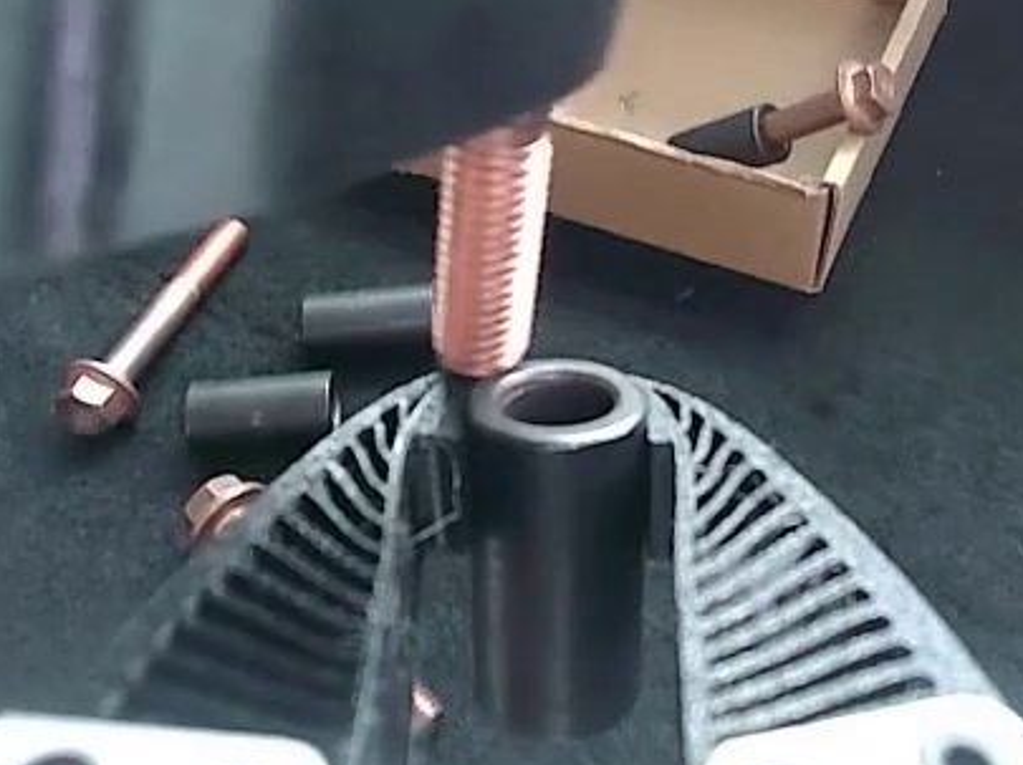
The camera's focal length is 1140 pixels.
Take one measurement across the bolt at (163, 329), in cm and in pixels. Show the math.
Actual size ≈ 5.7 cm
Opposite edges: (66, 423), (223, 273)
Apparent size = √((223 - 66)² + (423 - 273)²) = 217 px
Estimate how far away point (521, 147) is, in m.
0.108
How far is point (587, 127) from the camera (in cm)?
30.4
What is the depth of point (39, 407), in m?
0.280
